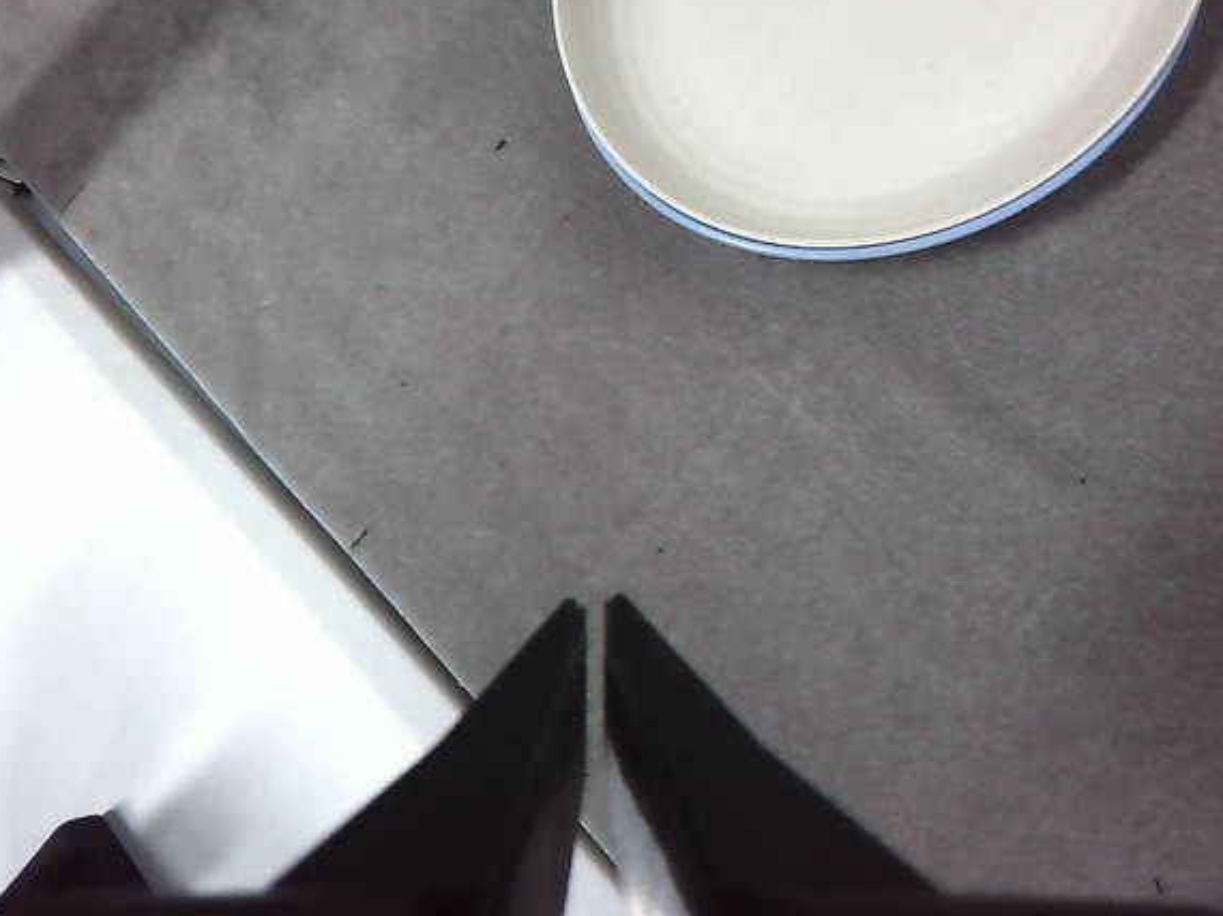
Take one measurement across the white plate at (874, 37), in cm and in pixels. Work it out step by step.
True size ≈ 18.2 cm
Edge pixels: (565, 74), (1168, 74)
Size in pixels = 1168 - 565 = 603 px
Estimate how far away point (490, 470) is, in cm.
34.4
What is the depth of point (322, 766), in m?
0.337
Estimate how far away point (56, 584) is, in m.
0.391
